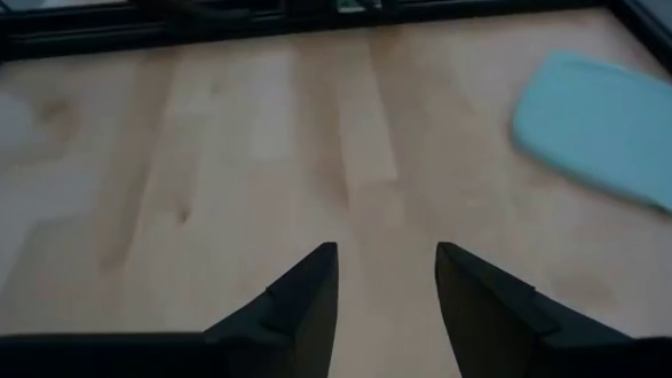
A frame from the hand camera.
Query: How long would a straight line from pixel (610, 58) to pixel (205, 109) be, in meters? Return JSON.
Result: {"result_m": 0.433}
Query: How far is pixel (610, 58) from me, looking through this camera, in meters? Return JSON.
Result: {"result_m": 0.392}
Query: Pixel (53, 9) and pixel (157, 266): which one is nearer to the camera? Return JSON.
Result: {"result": "pixel (157, 266)"}
Query: Depth of pixel (406, 264) from the viewer, in meters? Return JSON.
Result: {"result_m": 0.268}
Query: Relative to the camera, is pixel (205, 109) nearer than pixel (506, 352)? Return JSON.
Result: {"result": false}
Query: Give the depth of pixel (243, 77) relative to the camera. [meters] Return JSON.
Result: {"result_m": 0.405}
